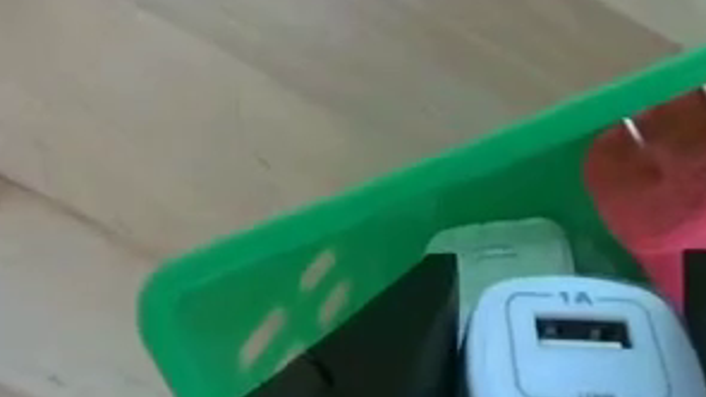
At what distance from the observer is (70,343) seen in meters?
0.185

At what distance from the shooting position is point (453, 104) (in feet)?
0.503

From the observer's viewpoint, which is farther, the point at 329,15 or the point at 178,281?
the point at 329,15

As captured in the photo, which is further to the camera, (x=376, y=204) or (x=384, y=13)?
(x=384, y=13)

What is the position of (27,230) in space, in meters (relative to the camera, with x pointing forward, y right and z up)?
(0.178, -0.066, -0.006)

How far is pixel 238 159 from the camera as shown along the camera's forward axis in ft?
0.542

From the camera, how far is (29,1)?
0.163 metres

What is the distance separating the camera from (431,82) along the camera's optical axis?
6.02 inches

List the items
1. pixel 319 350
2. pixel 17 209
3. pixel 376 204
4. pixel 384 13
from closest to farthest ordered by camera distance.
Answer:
pixel 319 350 → pixel 376 204 → pixel 384 13 → pixel 17 209

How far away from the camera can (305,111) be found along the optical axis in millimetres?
160

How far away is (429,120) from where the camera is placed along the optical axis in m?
0.155

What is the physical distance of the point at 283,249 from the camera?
10.6 centimetres

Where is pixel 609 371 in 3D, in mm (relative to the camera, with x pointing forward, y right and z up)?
(86, 29, -20)

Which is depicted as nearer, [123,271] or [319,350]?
[319,350]

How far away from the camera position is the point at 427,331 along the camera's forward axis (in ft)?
0.272

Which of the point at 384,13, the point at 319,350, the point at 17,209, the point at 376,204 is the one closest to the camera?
the point at 319,350

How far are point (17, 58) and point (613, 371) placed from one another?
133 mm

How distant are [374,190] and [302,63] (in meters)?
0.061

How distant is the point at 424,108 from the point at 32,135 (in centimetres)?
7.9

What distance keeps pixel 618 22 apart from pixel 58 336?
0.136 m

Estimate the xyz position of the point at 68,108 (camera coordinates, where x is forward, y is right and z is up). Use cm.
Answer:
(16.8, -5.5, 1.8)

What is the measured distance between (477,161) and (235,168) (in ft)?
0.257
